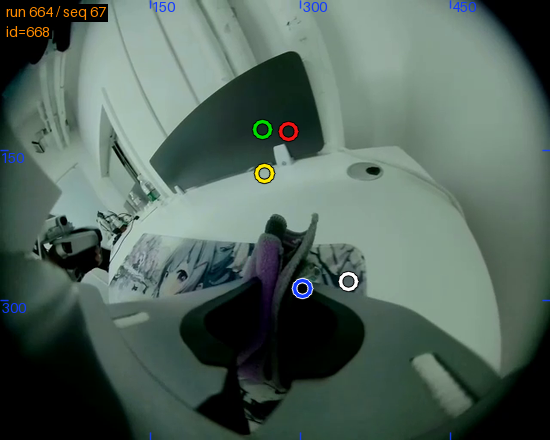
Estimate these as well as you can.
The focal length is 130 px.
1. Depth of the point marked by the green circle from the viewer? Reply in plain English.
The camera is 293 mm from the point marked by the green circle.
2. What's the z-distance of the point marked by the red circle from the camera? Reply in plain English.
281 mm.
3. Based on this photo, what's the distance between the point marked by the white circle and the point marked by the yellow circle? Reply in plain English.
Just about 330 mm.
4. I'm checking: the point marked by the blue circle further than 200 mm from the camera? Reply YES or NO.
NO
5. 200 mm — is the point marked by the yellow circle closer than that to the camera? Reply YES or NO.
NO
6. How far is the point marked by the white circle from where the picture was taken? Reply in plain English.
About 102 mm.
